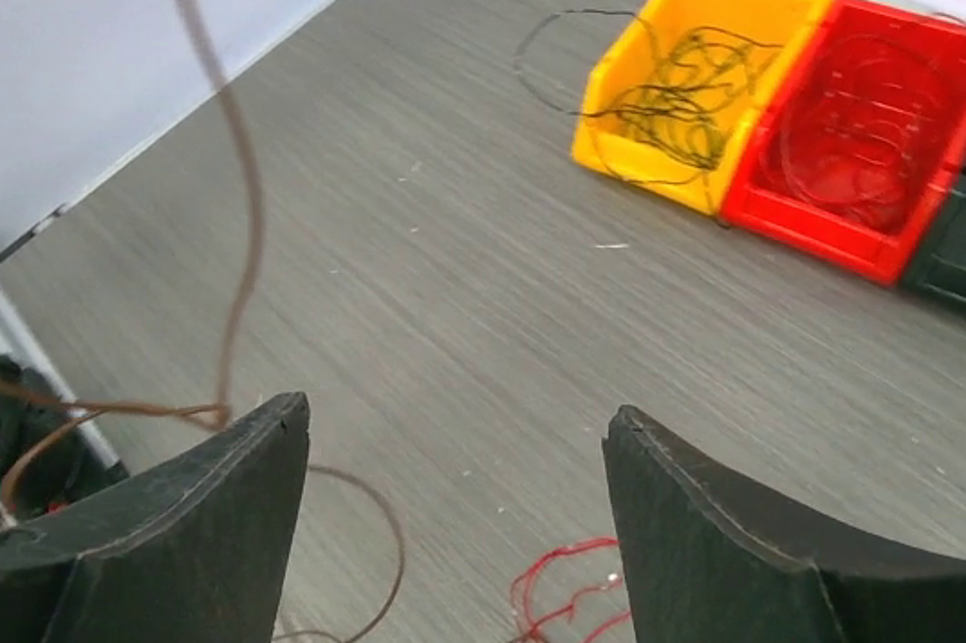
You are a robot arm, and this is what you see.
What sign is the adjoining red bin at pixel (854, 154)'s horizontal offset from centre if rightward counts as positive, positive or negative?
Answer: positive
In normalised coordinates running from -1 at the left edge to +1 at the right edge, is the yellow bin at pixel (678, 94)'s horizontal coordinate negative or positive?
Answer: positive
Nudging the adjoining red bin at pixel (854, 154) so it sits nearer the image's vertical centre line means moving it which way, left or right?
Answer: left
